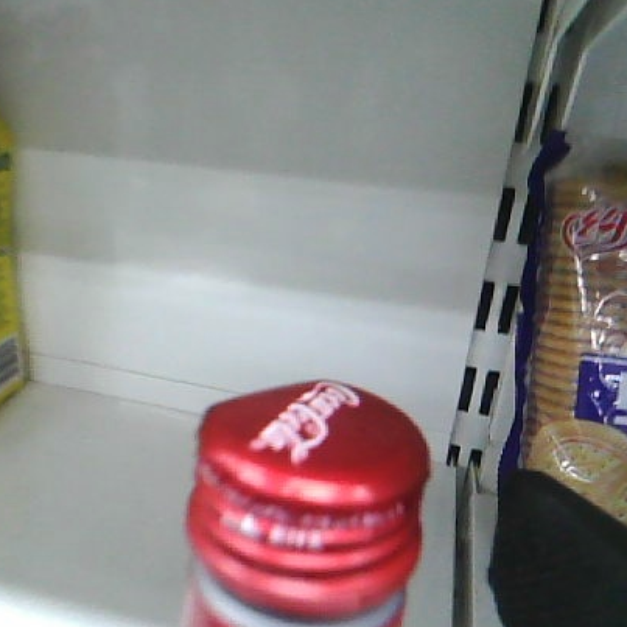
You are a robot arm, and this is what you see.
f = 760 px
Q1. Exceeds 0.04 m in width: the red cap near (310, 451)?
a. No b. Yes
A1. a.

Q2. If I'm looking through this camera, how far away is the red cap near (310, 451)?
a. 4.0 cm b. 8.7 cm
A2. b.

